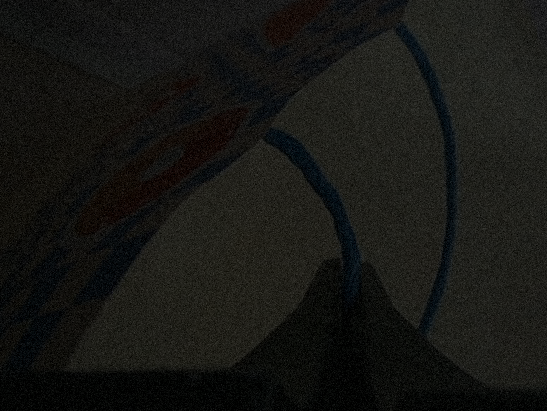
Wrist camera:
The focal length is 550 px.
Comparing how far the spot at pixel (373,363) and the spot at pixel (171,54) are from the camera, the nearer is the spot at pixel (373,363).
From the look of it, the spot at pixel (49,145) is 35.9cm from the camera.
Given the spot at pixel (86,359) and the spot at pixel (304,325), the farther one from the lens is the spot at pixel (86,359).
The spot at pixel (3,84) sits 34.6cm from the camera.
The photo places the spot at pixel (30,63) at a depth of 36.1cm.
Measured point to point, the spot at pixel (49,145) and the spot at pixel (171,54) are 12.3cm apart.
